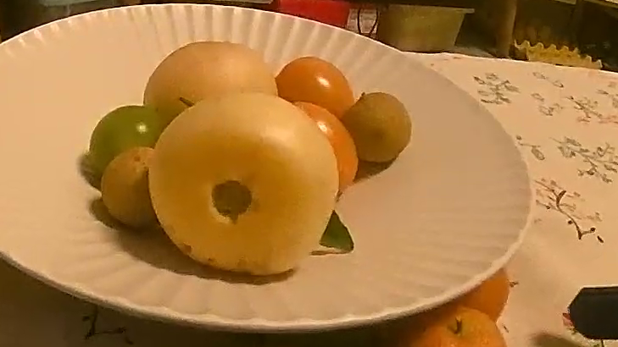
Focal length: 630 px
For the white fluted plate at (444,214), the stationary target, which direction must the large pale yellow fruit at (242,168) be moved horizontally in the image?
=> right
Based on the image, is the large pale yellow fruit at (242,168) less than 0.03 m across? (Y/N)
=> N
